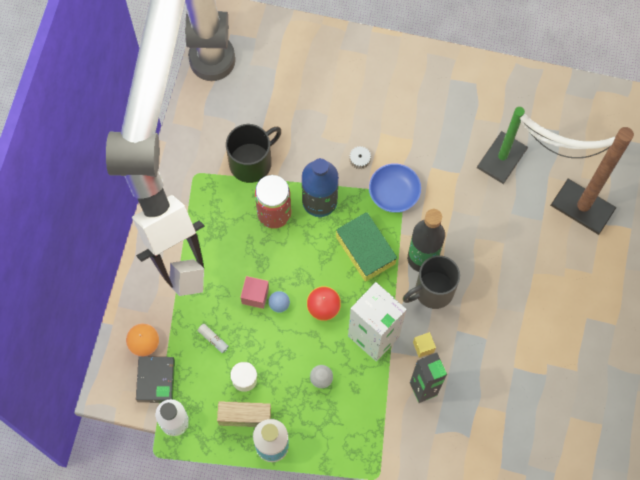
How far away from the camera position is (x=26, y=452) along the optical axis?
3.131 meters

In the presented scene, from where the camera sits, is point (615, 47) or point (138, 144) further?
point (615, 47)

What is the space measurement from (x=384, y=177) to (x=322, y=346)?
36.1cm

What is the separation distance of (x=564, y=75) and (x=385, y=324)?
72.0 centimetres

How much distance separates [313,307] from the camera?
2281mm

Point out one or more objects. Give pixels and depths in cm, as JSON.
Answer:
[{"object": "bottle", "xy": [271, 440], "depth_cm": 211.1}, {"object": "block", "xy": [424, 344], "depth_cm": 227.2}]

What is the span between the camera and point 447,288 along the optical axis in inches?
92.25

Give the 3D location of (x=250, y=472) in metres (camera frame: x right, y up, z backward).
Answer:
(-0.177, -0.591, -3.118)

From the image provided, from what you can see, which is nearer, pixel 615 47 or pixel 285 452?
pixel 285 452

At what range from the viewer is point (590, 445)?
2.250m

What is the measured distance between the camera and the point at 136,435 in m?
3.147

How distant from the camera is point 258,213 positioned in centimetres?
234.6

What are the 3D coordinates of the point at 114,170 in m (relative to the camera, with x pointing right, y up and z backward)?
(-0.334, 0.113, -1.994)

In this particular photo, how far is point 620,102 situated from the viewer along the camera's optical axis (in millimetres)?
2477

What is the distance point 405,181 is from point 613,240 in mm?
419

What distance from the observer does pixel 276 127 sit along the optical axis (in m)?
2.371

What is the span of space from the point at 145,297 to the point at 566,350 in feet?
2.636

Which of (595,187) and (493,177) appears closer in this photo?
(595,187)
